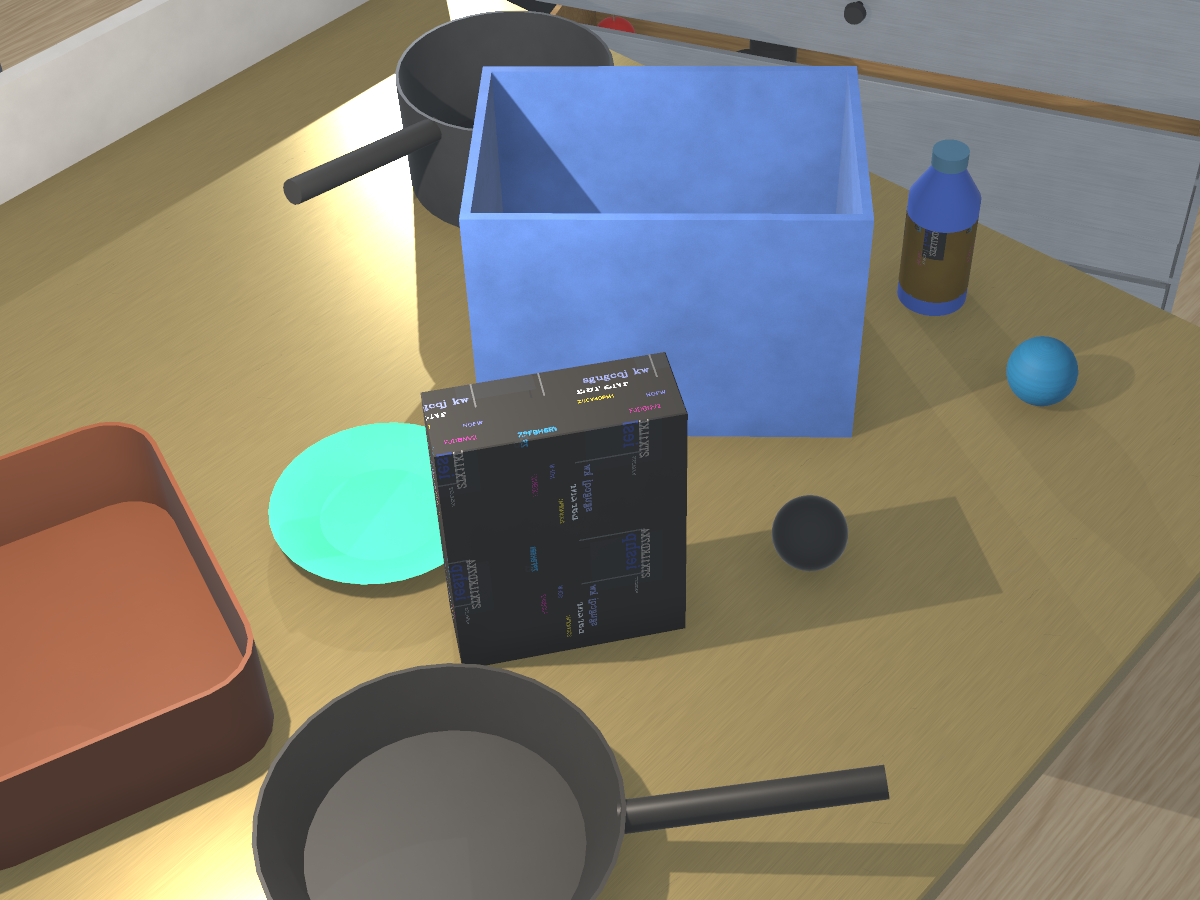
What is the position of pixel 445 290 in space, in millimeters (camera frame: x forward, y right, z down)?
(1565, -137, -142)

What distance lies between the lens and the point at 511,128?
4.765ft

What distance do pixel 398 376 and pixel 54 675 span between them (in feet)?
1.263

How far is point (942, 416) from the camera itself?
1435 mm

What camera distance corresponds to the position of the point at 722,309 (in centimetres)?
133.0

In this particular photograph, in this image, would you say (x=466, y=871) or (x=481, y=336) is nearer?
(x=466, y=871)

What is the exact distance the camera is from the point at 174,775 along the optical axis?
1182 millimetres

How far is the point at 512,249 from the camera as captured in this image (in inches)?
51.07

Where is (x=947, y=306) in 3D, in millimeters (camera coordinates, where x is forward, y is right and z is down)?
(1517, 300, -124)

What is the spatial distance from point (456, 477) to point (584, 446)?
84 mm

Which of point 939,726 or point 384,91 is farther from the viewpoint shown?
point 384,91

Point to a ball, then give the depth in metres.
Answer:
(810, 533), 1.283 metres

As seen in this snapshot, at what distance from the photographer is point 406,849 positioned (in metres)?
1.157

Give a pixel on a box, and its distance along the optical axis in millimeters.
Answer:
(561,507), 1168 millimeters

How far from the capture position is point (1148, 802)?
2.233m

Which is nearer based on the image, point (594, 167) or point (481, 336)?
point (481, 336)

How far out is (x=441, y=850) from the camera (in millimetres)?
1156

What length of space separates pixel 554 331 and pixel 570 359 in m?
0.031

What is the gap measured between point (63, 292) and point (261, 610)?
43.9 cm
